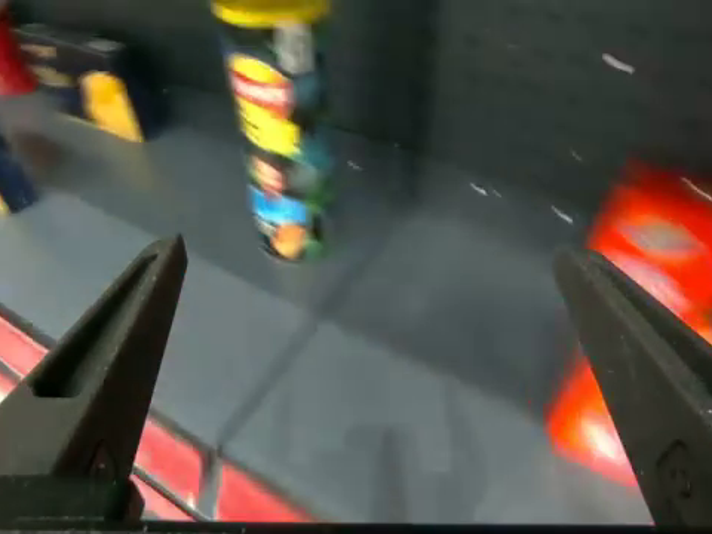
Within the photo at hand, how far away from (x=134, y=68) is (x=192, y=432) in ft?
1.29

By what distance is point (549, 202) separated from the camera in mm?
440

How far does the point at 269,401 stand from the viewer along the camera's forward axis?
33.4cm

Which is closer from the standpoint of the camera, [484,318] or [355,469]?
[355,469]

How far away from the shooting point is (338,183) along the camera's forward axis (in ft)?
1.57

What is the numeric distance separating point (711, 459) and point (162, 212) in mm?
464

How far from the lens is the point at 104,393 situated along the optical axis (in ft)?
0.26

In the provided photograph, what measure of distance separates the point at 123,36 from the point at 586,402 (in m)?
0.58

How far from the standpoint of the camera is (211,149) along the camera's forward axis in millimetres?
533

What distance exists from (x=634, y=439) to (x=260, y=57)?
0.28 meters

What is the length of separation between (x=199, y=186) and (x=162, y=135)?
0.367 ft

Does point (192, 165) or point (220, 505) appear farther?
point (192, 165)

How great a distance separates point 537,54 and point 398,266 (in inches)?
7.47

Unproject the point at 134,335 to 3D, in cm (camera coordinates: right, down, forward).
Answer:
(-4.2, 1.3, 9.1)

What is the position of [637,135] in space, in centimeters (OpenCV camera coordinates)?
(20.4, -9.6, 36.1)

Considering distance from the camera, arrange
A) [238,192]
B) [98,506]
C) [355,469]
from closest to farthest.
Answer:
[98,506], [355,469], [238,192]

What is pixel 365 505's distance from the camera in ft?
0.95

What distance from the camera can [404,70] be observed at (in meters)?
0.42

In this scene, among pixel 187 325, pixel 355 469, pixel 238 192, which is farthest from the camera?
pixel 238 192

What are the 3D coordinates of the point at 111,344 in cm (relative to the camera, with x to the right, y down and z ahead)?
(-4.3, 1.4, 8.6)

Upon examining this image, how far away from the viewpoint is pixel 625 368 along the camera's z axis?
0.10m

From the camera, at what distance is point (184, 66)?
53.0 cm

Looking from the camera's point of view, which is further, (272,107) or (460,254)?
(460,254)
